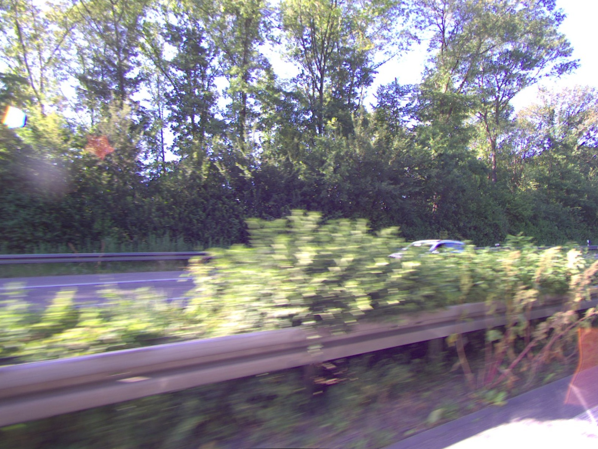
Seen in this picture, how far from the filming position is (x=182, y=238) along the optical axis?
17.0 metres

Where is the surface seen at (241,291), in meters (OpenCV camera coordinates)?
(-1.64, 1.81, 10.36)

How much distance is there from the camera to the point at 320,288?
9.26 ft

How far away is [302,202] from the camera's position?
22138mm

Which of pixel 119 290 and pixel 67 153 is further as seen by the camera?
pixel 67 153

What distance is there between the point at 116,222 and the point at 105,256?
8.97ft

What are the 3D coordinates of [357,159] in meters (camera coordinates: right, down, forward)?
(3.98, -4.23, 25.06)

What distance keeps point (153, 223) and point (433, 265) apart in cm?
1641

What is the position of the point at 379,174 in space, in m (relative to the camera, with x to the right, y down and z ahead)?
(5.45, -3.25, 25.04)

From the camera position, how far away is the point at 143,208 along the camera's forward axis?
58.4 ft

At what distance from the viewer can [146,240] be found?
1671cm

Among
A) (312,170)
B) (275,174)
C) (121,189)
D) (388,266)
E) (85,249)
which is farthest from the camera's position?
(312,170)

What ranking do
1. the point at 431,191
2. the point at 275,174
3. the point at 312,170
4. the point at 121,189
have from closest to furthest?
the point at 121,189 → the point at 275,174 → the point at 312,170 → the point at 431,191

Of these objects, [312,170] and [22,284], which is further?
[312,170]

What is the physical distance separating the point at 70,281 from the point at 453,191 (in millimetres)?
24850

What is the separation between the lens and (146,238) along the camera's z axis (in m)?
17.1

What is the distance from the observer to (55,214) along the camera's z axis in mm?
15447

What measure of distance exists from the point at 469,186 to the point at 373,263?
33.3 meters

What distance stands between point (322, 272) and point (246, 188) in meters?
18.2

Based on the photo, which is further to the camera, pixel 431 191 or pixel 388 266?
pixel 431 191

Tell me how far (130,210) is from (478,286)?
16324 millimetres

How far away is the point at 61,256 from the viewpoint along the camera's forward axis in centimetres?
1372

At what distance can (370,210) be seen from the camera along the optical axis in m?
24.8
